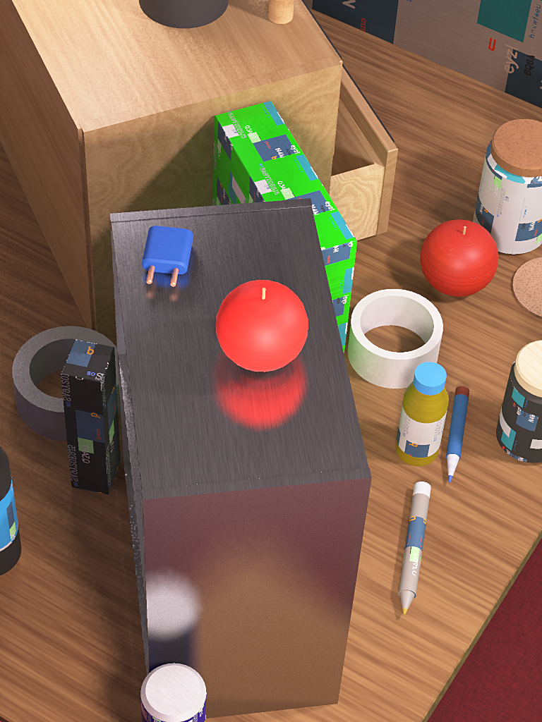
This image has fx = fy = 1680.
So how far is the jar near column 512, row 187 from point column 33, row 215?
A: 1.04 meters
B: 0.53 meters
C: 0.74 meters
B
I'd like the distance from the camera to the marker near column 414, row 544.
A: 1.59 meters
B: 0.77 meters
A
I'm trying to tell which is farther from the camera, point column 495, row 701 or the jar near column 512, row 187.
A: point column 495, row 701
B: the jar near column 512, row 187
A
